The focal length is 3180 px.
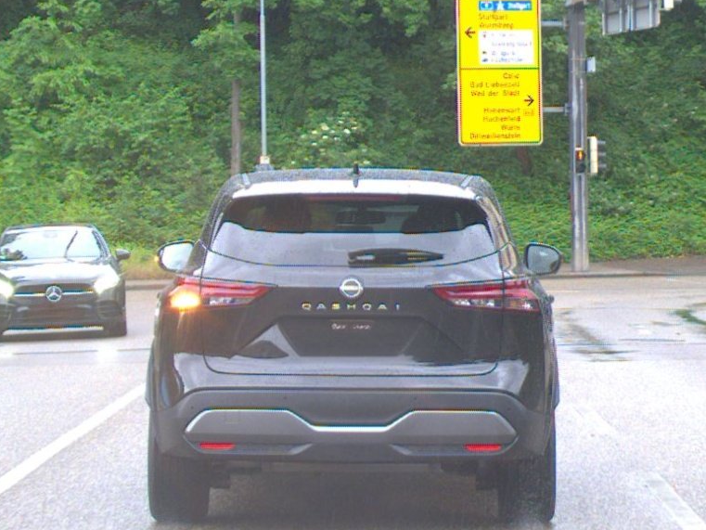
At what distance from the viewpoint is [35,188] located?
256ft

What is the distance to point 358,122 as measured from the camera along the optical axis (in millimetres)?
78754

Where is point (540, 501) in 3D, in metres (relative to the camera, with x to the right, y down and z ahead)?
(0.78, 0.98, 13.29)

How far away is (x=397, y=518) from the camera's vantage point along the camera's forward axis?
1388 cm

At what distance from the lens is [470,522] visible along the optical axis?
14283mm

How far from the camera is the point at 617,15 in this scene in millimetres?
77589

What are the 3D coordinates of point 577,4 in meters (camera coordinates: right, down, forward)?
(5.40, -6.23, 76.37)

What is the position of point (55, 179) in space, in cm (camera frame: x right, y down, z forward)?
(-728, -207, 7792)

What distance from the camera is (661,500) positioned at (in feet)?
49.8

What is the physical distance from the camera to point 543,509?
13.4 meters

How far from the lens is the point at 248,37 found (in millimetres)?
77326

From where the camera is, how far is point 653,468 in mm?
17365
